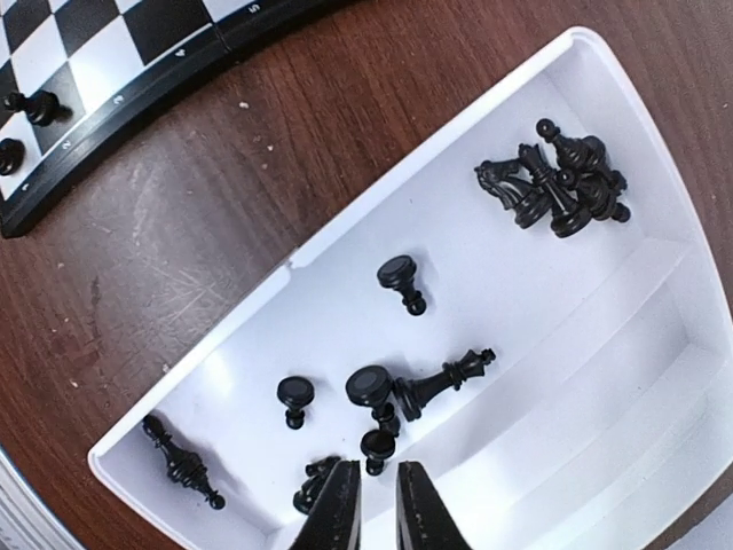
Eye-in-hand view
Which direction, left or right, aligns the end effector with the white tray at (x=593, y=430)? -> Right, no doubt.
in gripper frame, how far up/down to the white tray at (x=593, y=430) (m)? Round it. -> The gripper should go 0.06 m down.
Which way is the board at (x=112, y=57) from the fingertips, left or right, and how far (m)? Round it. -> About 0.11 m to the left, I think.
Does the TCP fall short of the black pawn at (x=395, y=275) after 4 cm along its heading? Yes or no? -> Yes
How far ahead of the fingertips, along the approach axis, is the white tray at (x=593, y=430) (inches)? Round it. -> 3 in along the approach axis.
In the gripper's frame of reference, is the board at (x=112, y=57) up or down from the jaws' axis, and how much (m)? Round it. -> The gripper should go 0.12 m up.
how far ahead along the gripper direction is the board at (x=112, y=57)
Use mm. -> Close to 80 mm.
